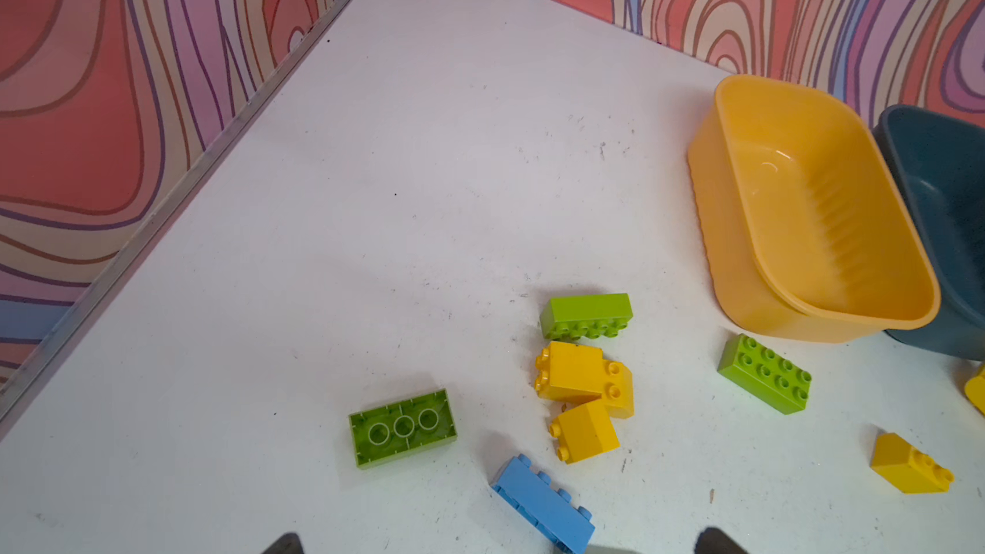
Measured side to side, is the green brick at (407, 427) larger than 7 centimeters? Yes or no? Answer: no
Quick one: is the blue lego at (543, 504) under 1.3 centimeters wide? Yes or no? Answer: no
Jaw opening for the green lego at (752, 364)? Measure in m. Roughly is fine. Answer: 0.04 meters
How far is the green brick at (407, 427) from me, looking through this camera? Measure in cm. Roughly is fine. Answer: 26 centimeters
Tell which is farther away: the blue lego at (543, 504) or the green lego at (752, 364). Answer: the green lego
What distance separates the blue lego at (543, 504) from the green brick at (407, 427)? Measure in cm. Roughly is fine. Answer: 10 centimeters
